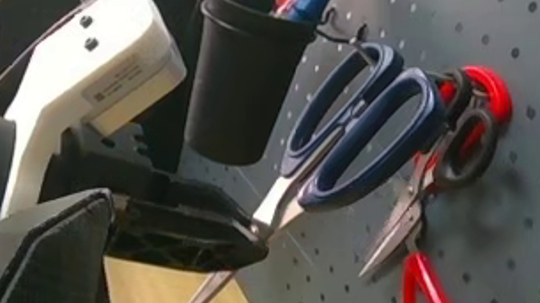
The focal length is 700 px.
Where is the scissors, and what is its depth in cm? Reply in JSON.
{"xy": [293, 194], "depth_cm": 31.2}
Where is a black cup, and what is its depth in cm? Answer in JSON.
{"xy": [250, 54], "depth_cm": 46.0}
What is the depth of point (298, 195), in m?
0.310
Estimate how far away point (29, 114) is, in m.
0.241
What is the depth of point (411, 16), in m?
0.425
